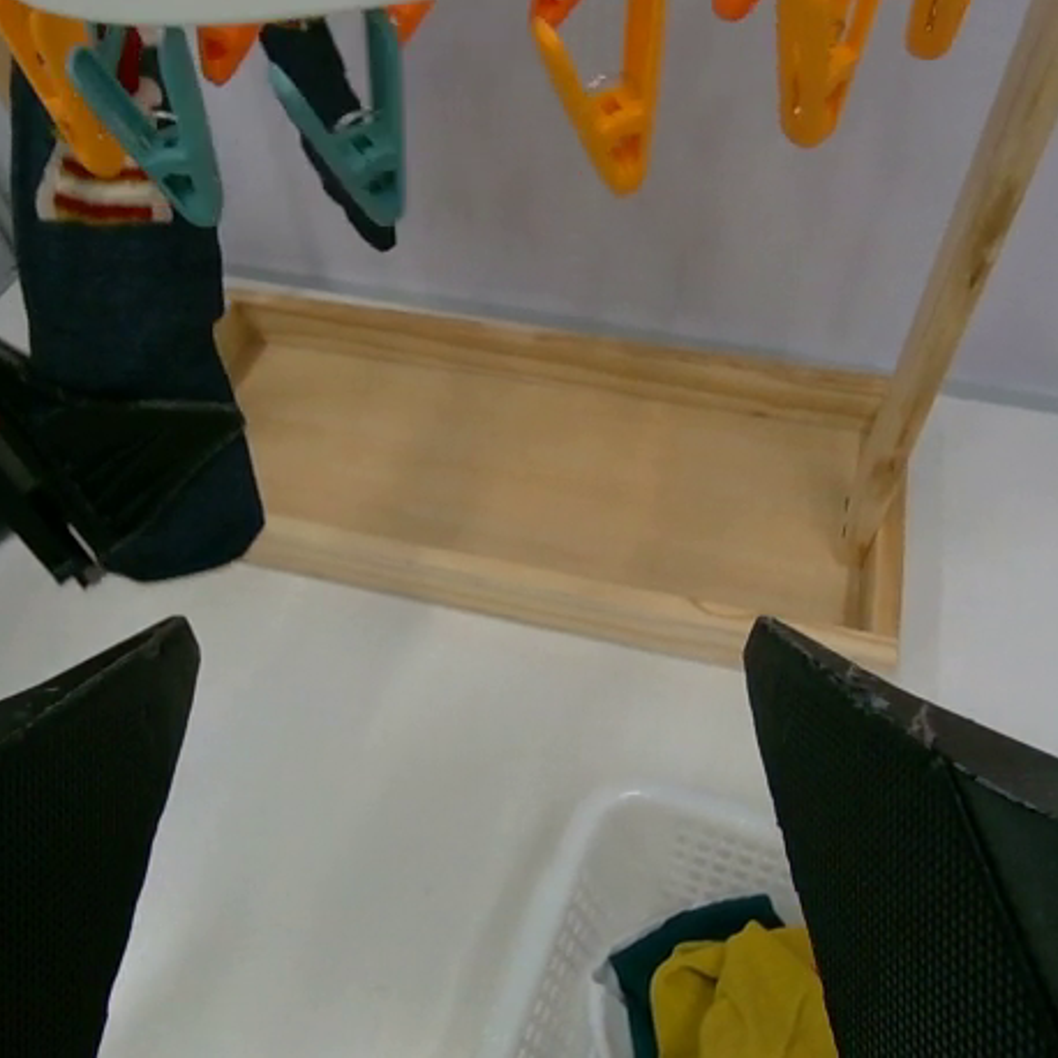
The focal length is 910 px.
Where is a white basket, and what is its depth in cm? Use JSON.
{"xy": [645, 855], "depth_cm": 46.1}
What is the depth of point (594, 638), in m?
0.607
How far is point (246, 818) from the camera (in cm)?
55.6
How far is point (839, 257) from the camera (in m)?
0.691
